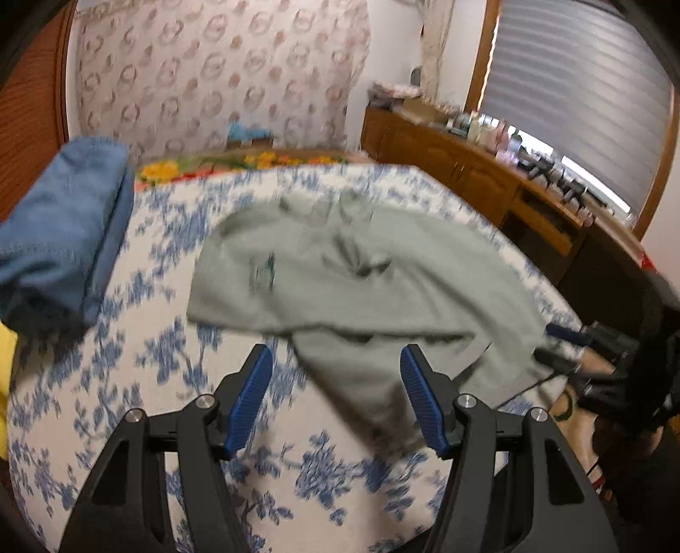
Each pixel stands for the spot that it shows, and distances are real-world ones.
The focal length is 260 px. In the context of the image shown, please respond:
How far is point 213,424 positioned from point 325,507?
97 millimetres

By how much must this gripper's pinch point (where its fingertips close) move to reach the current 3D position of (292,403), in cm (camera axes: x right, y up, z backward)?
(-2.9, -4.2, -2.1)

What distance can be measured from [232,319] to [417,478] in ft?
0.565

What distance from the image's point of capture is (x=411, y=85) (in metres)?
1.811

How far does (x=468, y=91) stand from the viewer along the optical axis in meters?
1.378

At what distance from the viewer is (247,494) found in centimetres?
10.4

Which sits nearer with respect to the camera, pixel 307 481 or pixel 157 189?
pixel 307 481

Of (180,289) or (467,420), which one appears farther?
(180,289)

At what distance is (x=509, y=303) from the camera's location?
0.251 m

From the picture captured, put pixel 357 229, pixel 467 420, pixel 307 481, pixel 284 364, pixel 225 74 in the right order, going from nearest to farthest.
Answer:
pixel 467 420
pixel 307 481
pixel 284 364
pixel 357 229
pixel 225 74

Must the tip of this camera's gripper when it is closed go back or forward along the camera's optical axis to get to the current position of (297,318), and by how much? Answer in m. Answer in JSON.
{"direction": "forward", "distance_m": 0.063}

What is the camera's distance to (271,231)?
0.269m

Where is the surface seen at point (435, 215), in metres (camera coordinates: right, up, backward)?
(0.143, 0.098, -0.359)

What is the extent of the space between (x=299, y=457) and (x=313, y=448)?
0.033 feet

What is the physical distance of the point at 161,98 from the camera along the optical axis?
3.821ft

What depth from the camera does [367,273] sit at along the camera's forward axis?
23.5cm

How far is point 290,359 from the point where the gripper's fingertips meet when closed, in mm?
57

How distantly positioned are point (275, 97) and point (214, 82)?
48.9 cm

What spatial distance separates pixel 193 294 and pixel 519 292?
35.2cm

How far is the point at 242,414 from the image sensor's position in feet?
0.245

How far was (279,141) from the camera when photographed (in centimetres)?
181.6

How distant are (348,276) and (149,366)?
18.1 cm

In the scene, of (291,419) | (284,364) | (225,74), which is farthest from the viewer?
(225,74)

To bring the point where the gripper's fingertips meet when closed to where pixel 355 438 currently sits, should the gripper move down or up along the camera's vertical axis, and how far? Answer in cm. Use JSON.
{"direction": "down", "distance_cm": 6.1}

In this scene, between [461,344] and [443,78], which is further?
[443,78]

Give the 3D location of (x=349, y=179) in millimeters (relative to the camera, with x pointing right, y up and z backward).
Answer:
(19, 166, -401)

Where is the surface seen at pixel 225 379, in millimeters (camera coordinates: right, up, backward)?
(-43, -37, -87)
